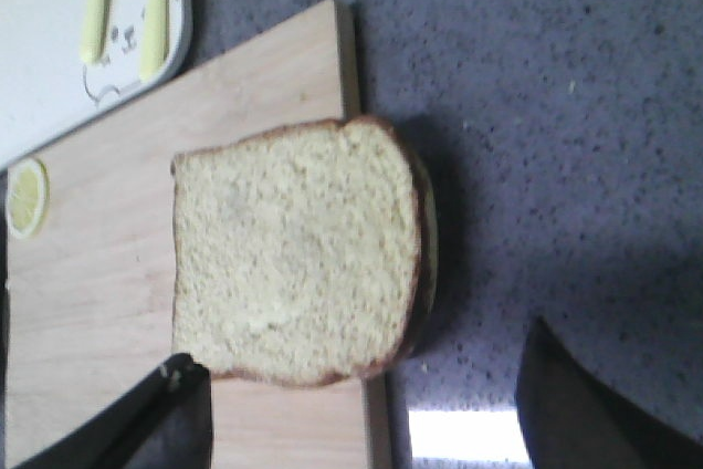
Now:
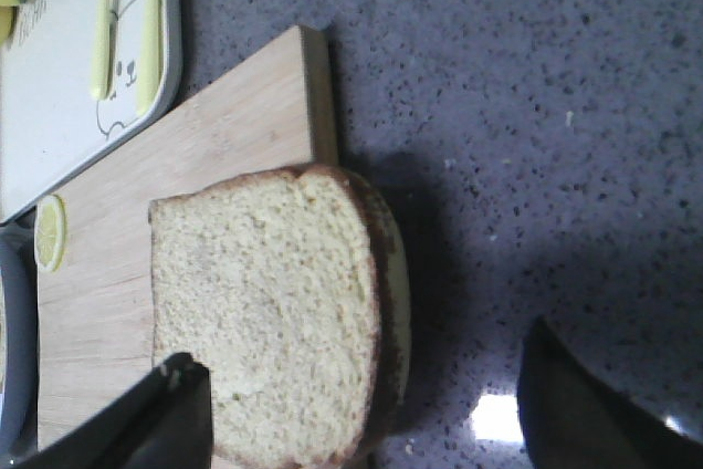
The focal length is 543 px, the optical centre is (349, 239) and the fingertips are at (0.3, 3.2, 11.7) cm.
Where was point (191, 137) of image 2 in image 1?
[210, 99]
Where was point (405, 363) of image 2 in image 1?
[434, 283]
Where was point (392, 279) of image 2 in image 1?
[428, 212]
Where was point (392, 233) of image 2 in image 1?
[426, 176]
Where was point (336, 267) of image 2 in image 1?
[379, 202]
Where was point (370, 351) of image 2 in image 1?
[411, 269]
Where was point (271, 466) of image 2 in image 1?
[310, 380]
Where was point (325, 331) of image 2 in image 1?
[367, 257]
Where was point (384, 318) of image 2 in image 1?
[423, 242]
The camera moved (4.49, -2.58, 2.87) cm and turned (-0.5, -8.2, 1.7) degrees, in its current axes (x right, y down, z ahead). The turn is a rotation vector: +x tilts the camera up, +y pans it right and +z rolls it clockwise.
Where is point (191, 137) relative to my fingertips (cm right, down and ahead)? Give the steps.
In image 1: (210, 99)
Lens distortion: small
Corrected for the turn = (210, 99) rotated by (0.5, 8.2, -1.7) degrees = (286, 101)
Parallax in x = 286 - 191 = 95 px
Pixels from centre = 286 - 349 = -63 px
Depth = (focal length * move right - pixels from centre * move ahead) / parallax = (543 * 4.49 - (-63) * 2.87) / 95 = (2438.07 - (-180.81)) / 95 = 2618.88 / 95 = 27.6 cm
Right of the camera = (x - centre x) * depth / focal length = (191 - 349) * 27.6 / 543 = -8.0 cm
Down from the camera = (y - centre y) * depth / focal length = (137 - 239) * 27.6 / 543 = -5.2 cm
Offset = (right, down, depth) - fingertips = (-8.0, -5.2, 27.6) - (0.3, 3.2, 11.7) = (-8.3, -8.4, 15.9) cm
Between the fingers? no
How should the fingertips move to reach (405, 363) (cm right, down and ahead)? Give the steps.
In image 1: (434, 283)
Lens distortion: small
Corrected for the turn = (434, 283) rotated by (0.5, 8.2, -1.7) degrees = (517, 276)
Parallax in x = 517 - 405 = 112 px
Pixels from centre = 517 - 349 = 168 px
Depth = (focal length * move right - pixels from centre * move ahead) / parallax = (543 * 4.49 - 168 * 2.87) / 112 = (2438.07 - 482.16) / 112 = 1955.91 / 112 = 17.5 cm
Right of the camera = (x - centre x) * depth / focal length = (405 - 349) * 17.5 / 543 = 1.8 cm
Down from the camera = (y - centre y) * depth / focal length = (363 - 239) * 17.5 / 543 = 4.0 cm
Offset = (right, down, depth) - fingertips = (1.8, 4.0, 17.5) - (0.3, 3.2, 11.7) = (1.5, 0.8, 5.8) cm
Between the fingers? no
